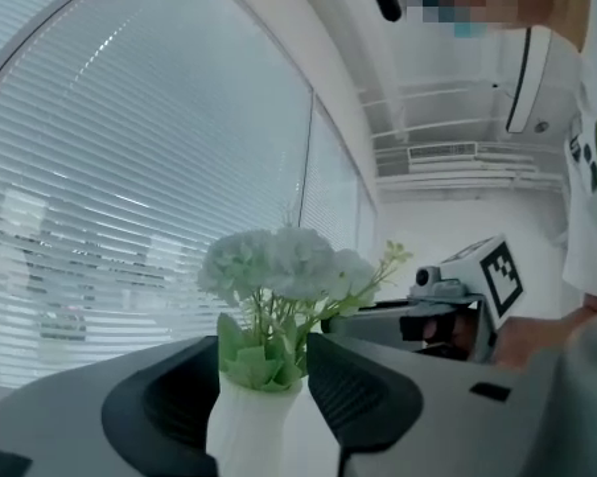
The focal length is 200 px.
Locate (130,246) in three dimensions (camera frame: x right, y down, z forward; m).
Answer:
(-0.370, 0.016, 0.346)

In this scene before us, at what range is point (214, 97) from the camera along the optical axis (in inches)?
21.01

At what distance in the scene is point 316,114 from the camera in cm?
118.1

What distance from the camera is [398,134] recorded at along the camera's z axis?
8.739 ft

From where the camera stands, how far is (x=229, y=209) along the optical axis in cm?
60.0

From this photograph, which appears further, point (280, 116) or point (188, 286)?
point (280, 116)

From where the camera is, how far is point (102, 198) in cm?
29.1

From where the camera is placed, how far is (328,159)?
4.303ft

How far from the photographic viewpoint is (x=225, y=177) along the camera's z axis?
584 millimetres

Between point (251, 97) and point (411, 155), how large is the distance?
8.121 ft

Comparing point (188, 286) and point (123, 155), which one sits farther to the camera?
point (188, 286)

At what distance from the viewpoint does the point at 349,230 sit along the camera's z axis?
1.704 meters

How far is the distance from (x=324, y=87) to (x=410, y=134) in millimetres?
2032

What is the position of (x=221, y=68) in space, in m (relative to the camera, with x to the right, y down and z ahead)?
(-0.249, -0.612, 0.546)

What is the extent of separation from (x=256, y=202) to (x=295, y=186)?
0.936 feet

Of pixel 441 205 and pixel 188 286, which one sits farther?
pixel 441 205

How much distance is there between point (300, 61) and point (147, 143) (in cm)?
115.1

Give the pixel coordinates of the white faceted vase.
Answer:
(266, 467)
